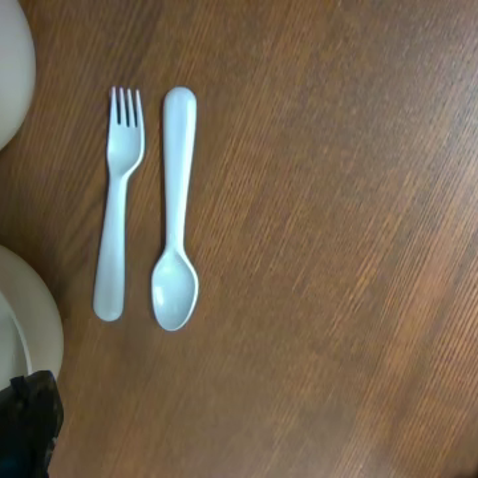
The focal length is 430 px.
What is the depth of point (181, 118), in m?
0.28
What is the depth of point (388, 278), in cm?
28.4
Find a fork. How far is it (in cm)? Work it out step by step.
Pixel: (125, 152)
Edge pixels: (110, 321), (130, 89)
Span in the image = sqrt((130 - 110)^2 + (321 - 89)^2) = 233 px
Actual span ≈ 16.2 cm
Distance = focal length * actual span / span in the image = 430 * 16.2 / 233 = 29.9 cm
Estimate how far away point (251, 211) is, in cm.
28.9
